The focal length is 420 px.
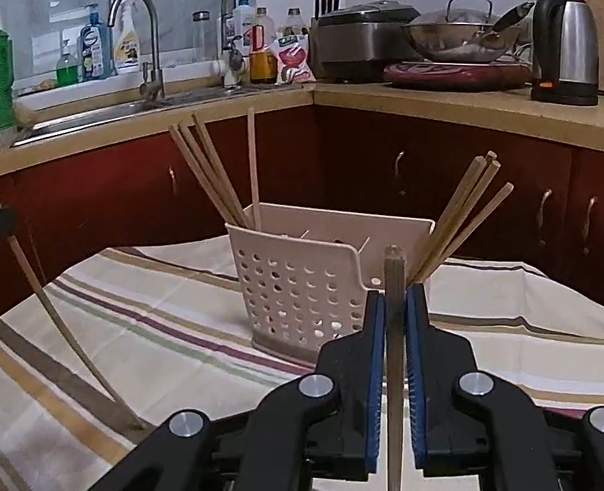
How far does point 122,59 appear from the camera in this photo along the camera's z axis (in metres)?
1.299

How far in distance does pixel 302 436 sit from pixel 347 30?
46.85 inches

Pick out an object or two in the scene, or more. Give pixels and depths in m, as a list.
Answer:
- basket [317, 279]: 0.358 m

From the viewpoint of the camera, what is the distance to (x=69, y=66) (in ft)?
3.869

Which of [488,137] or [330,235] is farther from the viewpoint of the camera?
[488,137]

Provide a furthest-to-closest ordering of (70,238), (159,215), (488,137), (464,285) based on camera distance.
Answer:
(159,215) > (70,238) > (488,137) > (464,285)

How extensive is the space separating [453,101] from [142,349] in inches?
26.89

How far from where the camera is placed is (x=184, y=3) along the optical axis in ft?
4.725

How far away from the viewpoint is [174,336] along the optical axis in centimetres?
48.2

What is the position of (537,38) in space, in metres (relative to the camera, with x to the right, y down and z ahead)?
(0.440, -0.396, 0.640)

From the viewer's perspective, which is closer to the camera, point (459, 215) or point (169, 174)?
point (459, 215)

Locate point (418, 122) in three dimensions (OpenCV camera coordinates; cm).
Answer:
(23.3, -24.7, 79.9)

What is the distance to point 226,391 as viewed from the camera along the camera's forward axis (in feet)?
1.297

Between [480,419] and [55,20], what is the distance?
170.9cm

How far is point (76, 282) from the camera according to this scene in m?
0.611

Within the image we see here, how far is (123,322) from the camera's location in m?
0.510

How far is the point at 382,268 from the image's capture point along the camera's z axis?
392 mm

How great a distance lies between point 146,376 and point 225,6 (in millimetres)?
1307
